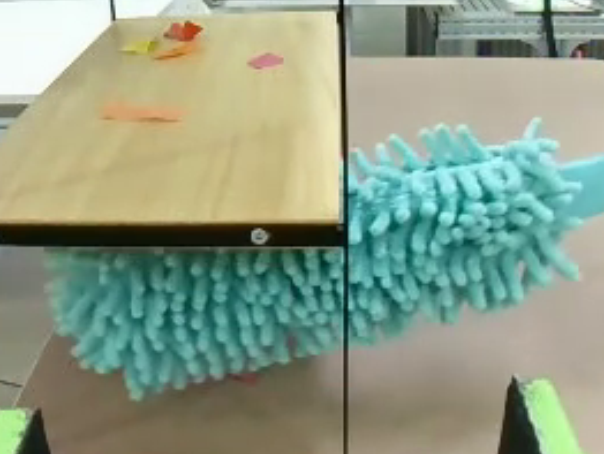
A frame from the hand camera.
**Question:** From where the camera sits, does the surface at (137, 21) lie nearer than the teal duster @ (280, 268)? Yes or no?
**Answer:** No.

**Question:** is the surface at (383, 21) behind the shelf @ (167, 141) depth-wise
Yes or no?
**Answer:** Yes.

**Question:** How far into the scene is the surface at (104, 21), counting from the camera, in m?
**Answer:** ~1.414 m.

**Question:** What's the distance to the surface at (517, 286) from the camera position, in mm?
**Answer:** ~404 mm.

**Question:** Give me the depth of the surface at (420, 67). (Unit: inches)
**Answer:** ~42.1 in.

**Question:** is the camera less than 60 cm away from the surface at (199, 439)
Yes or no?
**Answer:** Yes.

